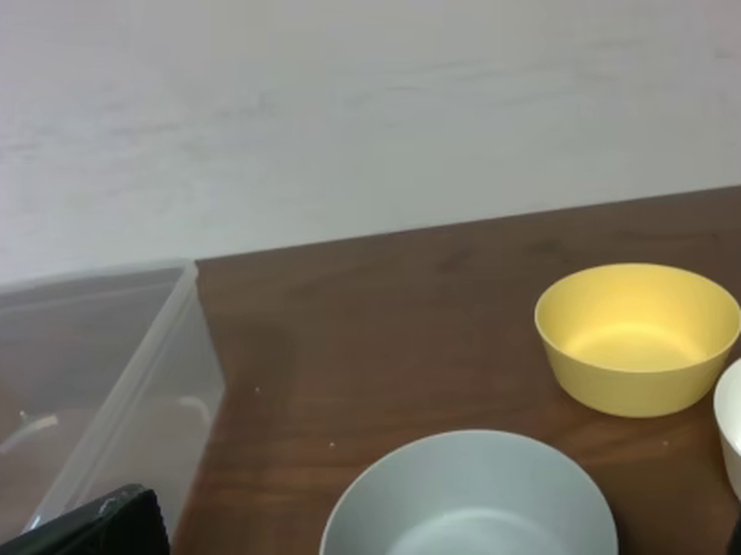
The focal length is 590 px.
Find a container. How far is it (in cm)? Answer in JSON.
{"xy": [469, 554], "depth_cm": 28.0}
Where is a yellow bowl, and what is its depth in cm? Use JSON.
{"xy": [639, 325], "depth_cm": 40.2}
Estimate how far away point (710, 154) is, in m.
0.550
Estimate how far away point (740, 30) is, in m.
0.491
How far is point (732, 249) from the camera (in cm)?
48.4
